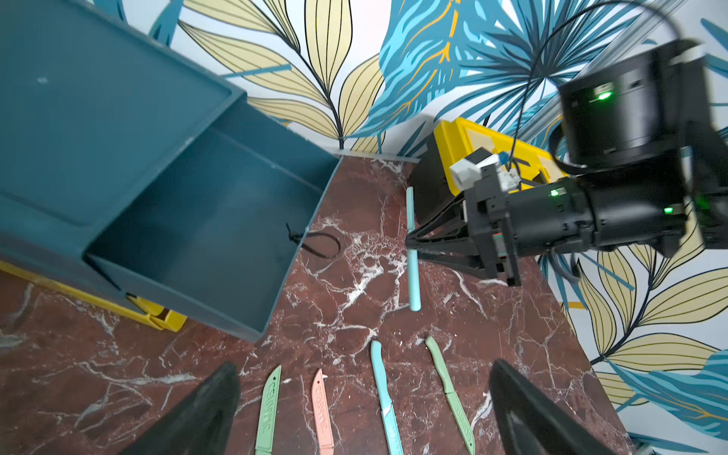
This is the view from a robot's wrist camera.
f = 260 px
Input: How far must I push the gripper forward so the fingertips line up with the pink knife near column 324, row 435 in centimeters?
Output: 11.9 cm.
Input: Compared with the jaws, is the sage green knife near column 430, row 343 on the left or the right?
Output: Right.
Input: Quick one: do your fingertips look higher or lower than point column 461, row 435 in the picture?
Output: Higher.
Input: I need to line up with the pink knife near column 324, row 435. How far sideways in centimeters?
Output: 5.0 cm to the left.
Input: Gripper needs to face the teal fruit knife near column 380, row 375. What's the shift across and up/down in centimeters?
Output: 2.7 cm to the right / 27.9 cm down.
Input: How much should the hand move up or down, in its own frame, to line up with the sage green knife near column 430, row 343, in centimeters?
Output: 28.8 cm down.
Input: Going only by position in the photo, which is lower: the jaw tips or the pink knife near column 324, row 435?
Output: The pink knife near column 324, row 435.
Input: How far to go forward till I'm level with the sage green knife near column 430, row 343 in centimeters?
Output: 25.2 cm.
